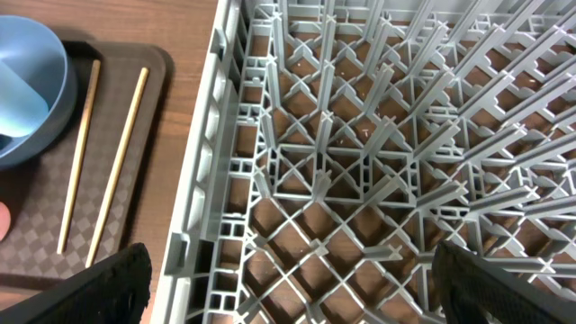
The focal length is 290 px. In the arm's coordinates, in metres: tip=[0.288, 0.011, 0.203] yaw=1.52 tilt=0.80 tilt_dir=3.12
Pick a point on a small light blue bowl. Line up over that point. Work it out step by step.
Small light blue bowl: pixel (32, 53)
Where the gripper would land: (292, 272)
Error right in the picture ≈ -0.325 m
Error up in the picture ≈ 0.254 m
Picture right, in the arm's axes = (cos(yaw), sin(yaw)) = (cos(1.52), sin(1.52)) = (0.051, 0.999)
Picture up, in the arm's axes = (-sin(yaw), cos(yaw)) = (-0.999, 0.051)
Move = error right × picture right + error up × picture up = -0.325 × (0.051, 0.999) + 0.254 × (-0.999, 0.051) = (-0.270, -0.312) m
Target = tip + move = (0.288, 0.011) + (-0.270, -0.312) = (0.018, -0.301) m
Length of the move = √((-0.270)² + (-0.312)²) = 0.413 m
Already lined up (within 0.02 m)? 0.413 ≥ 0.02, so no
